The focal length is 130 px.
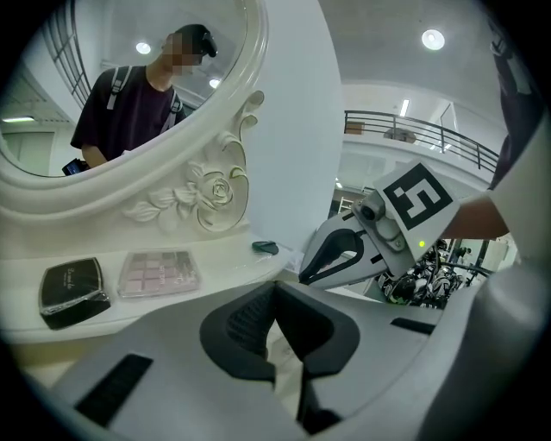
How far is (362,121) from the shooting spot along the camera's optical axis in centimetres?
272.9

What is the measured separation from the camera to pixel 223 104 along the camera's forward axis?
17.0 cm

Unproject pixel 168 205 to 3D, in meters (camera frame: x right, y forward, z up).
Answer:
(-0.160, 0.163, 0.022)

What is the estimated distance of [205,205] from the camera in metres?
0.202

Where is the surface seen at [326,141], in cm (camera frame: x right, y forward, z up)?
(34.6, 77.5, 53.9)

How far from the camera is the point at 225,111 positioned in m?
0.177

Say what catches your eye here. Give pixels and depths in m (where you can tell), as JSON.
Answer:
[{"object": "pink eyeshadow palette", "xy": [159, 270], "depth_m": 0.113}, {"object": "black compact", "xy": [75, 289]}]

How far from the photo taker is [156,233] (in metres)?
0.155

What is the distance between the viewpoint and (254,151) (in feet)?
0.947

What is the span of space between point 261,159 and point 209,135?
6.47 inches

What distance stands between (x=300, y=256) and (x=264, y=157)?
28.2 cm

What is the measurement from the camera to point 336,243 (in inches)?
6.78

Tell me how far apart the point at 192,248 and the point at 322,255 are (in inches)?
7.77

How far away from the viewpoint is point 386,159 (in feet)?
7.970

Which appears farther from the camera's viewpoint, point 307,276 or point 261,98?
point 261,98

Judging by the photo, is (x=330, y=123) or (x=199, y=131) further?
(x=330, y=123)

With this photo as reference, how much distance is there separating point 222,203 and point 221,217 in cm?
4.3

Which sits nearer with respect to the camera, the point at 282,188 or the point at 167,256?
the point at 167,256
